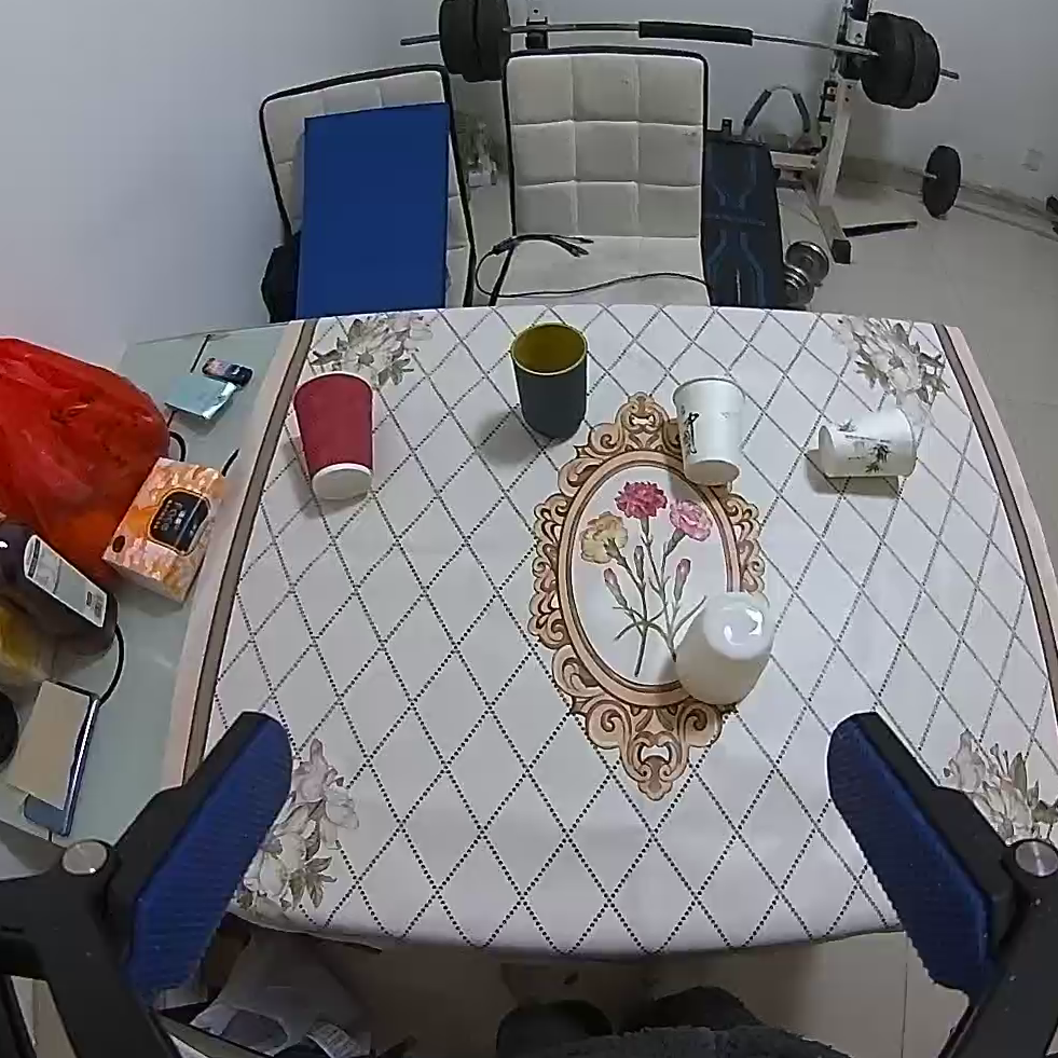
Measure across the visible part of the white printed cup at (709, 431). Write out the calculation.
True span ≈ 10.7 cm
Edge pixels: (709, 378), (709, 486)
Span in pixels = 486 - 378 = 108 px
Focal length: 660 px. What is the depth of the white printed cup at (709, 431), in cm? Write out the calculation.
Distance = focal length · true span / span in pixels = 660 · 10.7 / 108 = 65.4 cm
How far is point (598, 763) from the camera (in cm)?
51.3
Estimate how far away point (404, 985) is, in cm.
96.1
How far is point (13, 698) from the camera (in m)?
0.543
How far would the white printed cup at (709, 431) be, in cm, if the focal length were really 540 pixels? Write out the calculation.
Distance = focal length · true span / span in pixels = 540 · 10.7 / 108 = 53.5 cm
